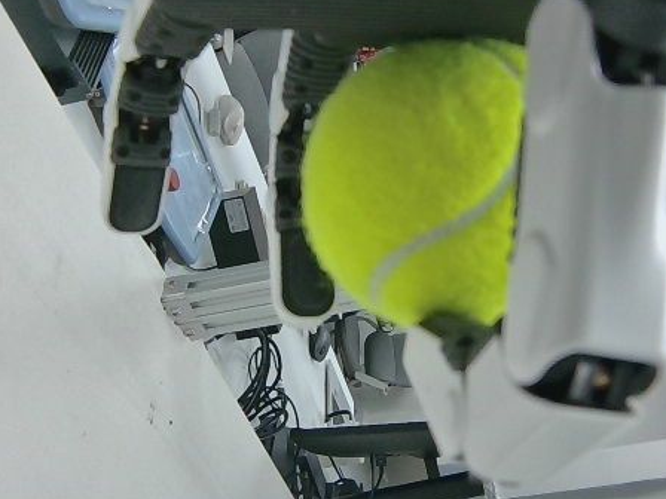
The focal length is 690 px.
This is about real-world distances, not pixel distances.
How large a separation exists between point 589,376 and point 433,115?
1.85 inches

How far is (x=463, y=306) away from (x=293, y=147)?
8.9 centimetres

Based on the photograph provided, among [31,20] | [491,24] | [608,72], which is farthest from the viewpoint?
[31,20]

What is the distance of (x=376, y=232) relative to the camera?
0.114 m

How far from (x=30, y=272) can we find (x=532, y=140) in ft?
1.493

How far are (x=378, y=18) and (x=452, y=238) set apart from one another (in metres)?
0.037

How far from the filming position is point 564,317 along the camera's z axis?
0.078 meters

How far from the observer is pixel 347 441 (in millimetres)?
1093

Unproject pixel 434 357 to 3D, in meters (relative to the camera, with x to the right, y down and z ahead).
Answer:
(0.016, 0.017, 0.109)

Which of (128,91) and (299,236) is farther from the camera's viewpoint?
(299,236)

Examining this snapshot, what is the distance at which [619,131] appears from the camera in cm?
7.5

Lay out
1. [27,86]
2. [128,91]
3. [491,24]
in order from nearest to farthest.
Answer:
[491,24] → [128,91] → [27,86]

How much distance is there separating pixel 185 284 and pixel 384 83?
595mm

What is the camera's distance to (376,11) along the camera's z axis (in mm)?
103

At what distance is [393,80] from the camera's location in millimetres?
111

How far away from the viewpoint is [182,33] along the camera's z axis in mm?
143

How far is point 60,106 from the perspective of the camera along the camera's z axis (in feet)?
1.788

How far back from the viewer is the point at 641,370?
3.27 inches

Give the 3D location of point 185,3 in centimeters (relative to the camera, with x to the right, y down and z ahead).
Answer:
(-2.3, -3.8, 10.4)

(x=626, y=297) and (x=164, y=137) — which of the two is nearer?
(x=626, y=297)

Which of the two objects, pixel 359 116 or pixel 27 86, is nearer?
pixel 359 116

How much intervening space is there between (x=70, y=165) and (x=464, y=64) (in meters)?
0.494

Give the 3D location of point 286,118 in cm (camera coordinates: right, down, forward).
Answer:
(-1.3, -3.6, 18.5)
